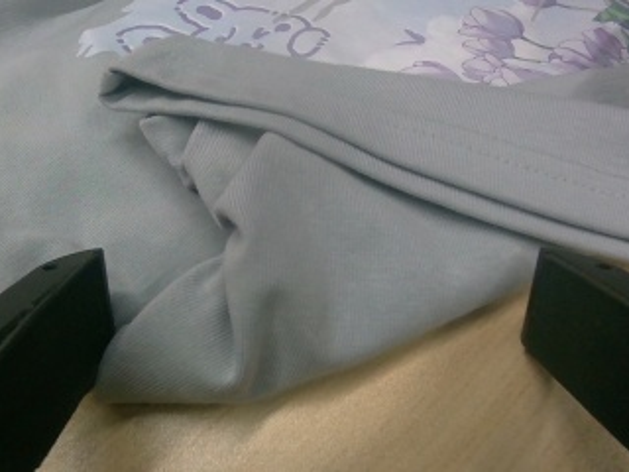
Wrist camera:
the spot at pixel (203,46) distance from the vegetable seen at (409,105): not in the image
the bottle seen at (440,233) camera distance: no bottle in this image
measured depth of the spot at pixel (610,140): 0.109m
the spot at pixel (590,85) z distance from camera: 0.118m
